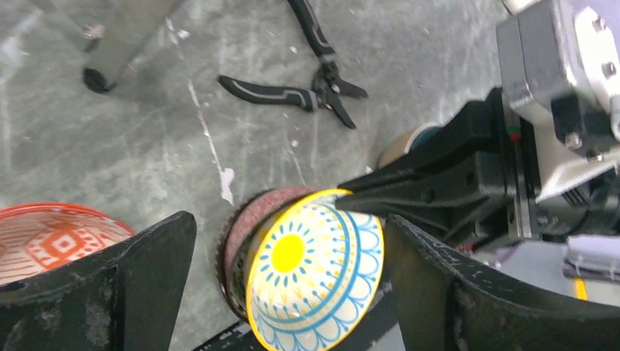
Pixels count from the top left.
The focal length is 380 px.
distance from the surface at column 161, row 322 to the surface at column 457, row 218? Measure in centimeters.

17.6 cm

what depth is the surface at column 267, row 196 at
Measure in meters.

0.278 m

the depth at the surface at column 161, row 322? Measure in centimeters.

11.4 cm

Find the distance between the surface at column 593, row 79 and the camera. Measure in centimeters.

13.2 cm

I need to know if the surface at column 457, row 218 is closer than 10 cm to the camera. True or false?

False

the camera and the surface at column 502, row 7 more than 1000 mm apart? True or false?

False

